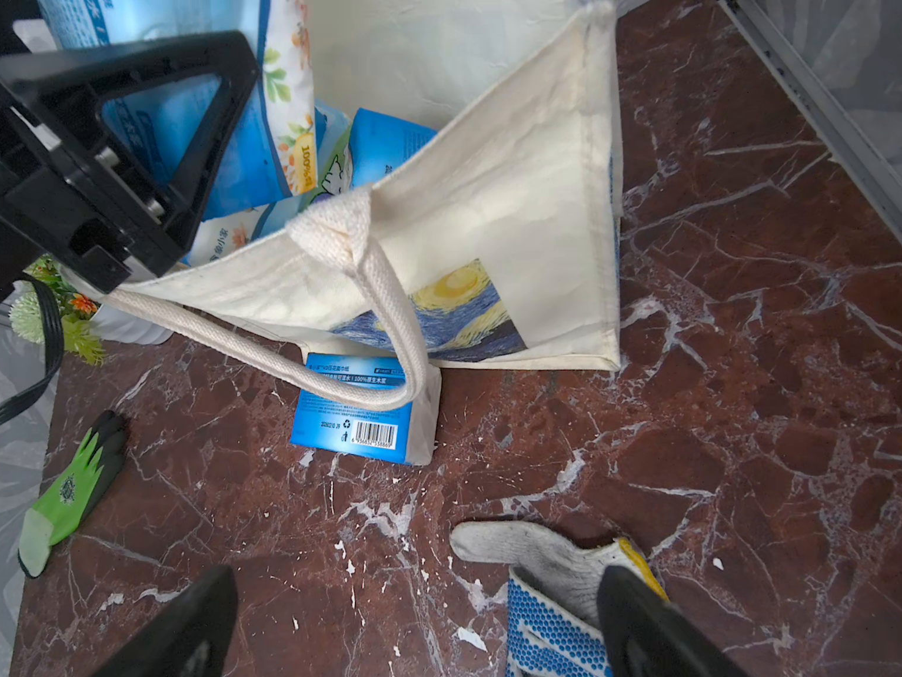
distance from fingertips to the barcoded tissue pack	258 mm
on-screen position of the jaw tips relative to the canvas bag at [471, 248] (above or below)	below
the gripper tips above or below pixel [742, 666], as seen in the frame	above
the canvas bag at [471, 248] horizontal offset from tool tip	right by 28 mm
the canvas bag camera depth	202 mm
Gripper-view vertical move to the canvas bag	up
